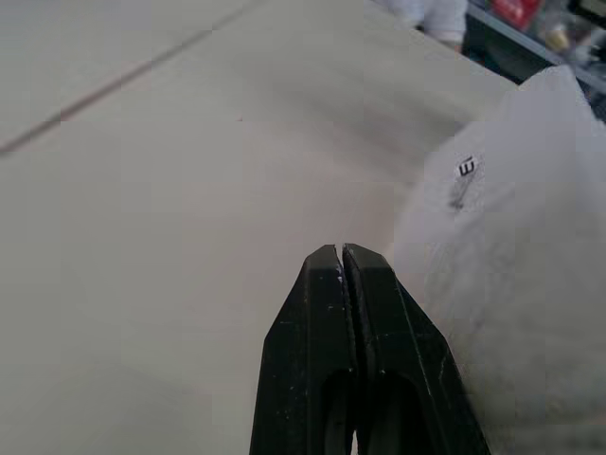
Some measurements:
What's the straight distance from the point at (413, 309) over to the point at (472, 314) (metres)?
0.020 metres
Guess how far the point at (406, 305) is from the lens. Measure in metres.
0.069 metres
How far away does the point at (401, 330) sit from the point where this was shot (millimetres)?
64 millimetres
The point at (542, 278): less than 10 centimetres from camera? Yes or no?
Yes
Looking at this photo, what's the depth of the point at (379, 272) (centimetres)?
7.5 centimetres
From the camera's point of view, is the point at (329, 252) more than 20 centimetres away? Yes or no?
No
